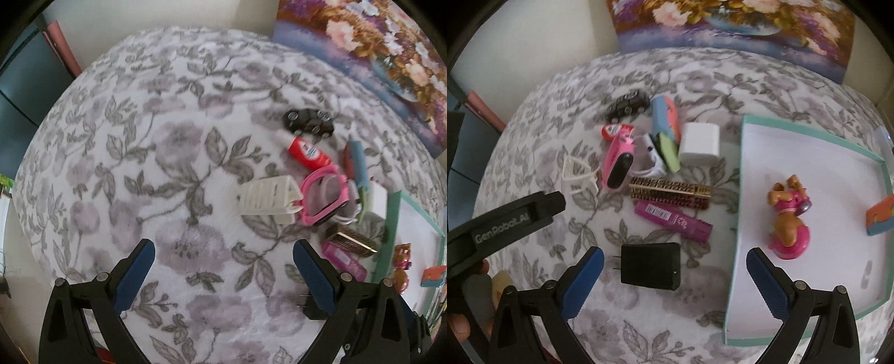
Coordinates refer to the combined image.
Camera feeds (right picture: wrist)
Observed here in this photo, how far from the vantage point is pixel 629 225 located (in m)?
0.180

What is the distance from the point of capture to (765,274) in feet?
0.253

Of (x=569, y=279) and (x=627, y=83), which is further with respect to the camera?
(x=627, y=83)

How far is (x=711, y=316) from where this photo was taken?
0.447 feet

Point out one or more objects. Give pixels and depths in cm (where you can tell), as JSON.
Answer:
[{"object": "flower painting", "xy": [741, 25]}, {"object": "white cube charger", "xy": [699, 146], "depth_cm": 16.6}, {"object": "small red tube", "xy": [616, 131]}, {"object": "toy dog", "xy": [787, 215], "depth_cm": 12.3}, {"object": "tray", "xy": [810, 139], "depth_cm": 16.1}, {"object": "purple tube", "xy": [673, 220], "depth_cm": 16.3}]

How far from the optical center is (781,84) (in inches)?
8.30

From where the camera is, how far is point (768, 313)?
12.4 cm

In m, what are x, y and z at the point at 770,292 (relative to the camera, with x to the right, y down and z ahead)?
(0.051, 0.050, 0.070)

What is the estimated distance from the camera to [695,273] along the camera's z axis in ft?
0.505

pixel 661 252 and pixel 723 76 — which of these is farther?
pixel 723 76

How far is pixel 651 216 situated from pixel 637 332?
13.0cm

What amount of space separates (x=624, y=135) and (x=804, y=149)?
0.719 feet

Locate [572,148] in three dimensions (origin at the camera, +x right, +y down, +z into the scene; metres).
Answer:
(-0.162, -0.079, 0.235)

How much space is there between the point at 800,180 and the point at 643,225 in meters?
0.185

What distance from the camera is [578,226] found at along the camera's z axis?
19.0cm

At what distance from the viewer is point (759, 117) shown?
16.1 cm

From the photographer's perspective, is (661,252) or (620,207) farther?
(620,207)

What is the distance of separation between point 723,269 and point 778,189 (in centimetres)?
9.7
